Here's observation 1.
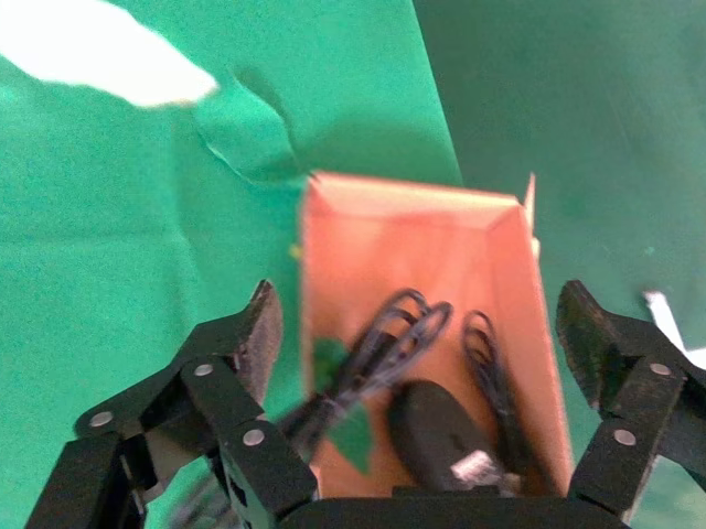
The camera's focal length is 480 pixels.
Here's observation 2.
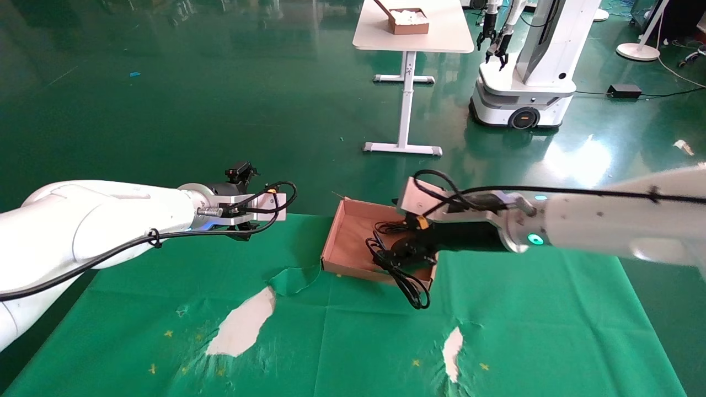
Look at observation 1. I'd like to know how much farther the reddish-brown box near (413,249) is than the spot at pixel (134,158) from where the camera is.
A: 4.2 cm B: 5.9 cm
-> B
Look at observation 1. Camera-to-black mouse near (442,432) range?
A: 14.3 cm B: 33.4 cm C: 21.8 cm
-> B
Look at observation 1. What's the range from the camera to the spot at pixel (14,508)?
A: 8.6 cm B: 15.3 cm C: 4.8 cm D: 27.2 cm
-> D
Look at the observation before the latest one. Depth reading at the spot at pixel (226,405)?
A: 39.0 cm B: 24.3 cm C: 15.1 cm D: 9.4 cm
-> D
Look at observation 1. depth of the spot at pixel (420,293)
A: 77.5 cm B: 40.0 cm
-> B
